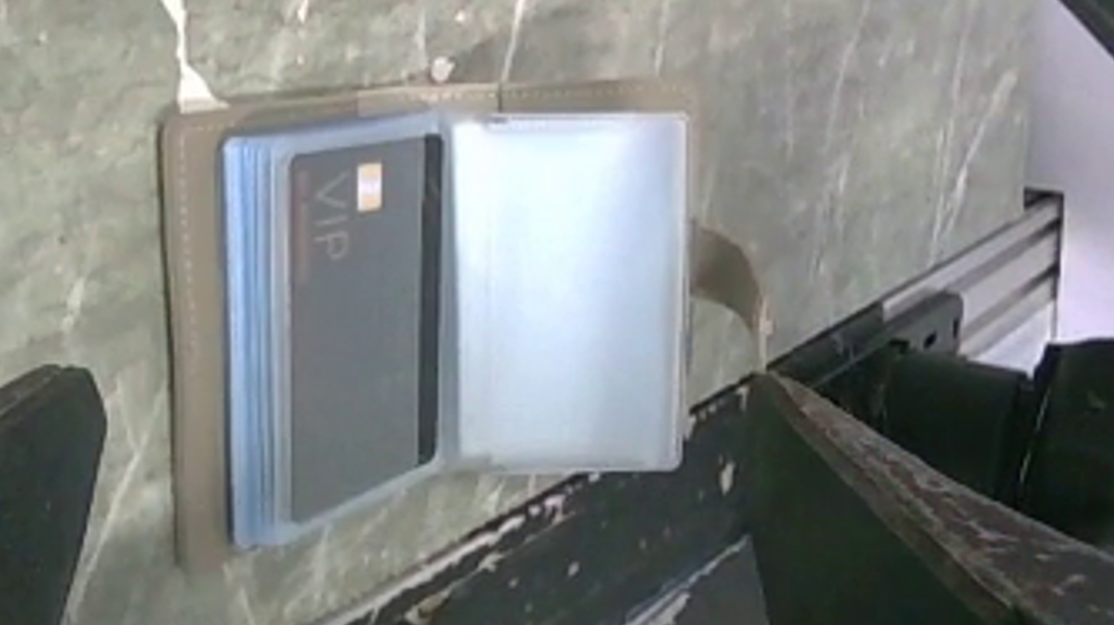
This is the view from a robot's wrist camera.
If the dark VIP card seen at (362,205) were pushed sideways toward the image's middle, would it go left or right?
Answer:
Right.
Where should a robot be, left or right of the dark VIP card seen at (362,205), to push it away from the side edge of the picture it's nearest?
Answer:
Left.
